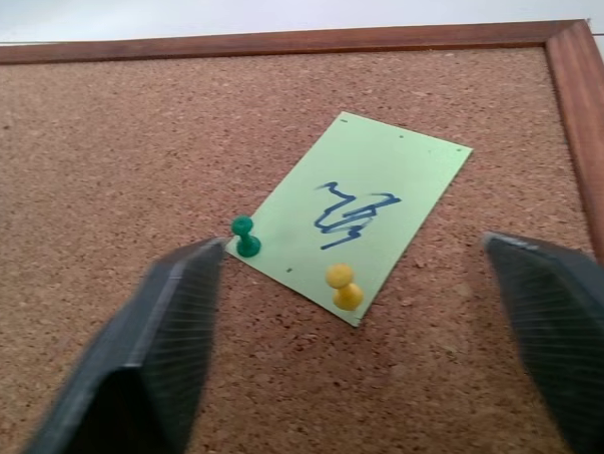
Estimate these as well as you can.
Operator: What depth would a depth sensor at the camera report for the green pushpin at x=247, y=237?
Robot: 12.1 centimetres
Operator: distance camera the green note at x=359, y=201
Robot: 13.1 centimetres
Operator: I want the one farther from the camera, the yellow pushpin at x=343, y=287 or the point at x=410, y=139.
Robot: the point at x=410, y=139
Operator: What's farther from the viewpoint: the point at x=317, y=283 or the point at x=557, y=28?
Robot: the point at x=557, y=28
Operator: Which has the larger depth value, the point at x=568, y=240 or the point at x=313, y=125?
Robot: the point at x=313, y=125
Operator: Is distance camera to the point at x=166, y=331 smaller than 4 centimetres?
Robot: no
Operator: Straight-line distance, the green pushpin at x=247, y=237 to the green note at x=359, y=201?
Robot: 3.9 centimetres
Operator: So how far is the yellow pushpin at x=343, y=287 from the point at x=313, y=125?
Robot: 7.9 centimetres
